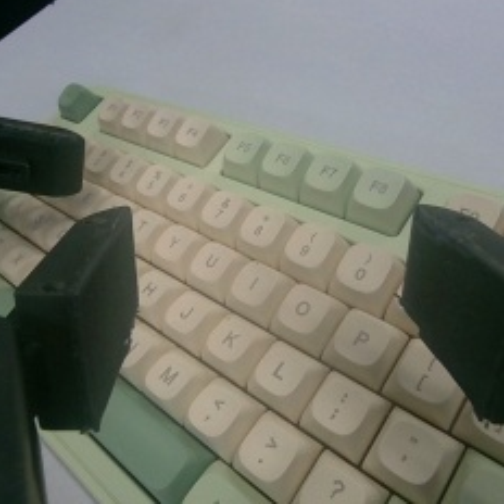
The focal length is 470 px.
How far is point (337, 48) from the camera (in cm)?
27.3
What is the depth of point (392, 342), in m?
0.125
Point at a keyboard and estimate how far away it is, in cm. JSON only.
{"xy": [287, 400], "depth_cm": 12.6}
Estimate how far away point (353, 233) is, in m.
0.153
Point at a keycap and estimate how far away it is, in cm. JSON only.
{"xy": [166, 459], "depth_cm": 12.7}
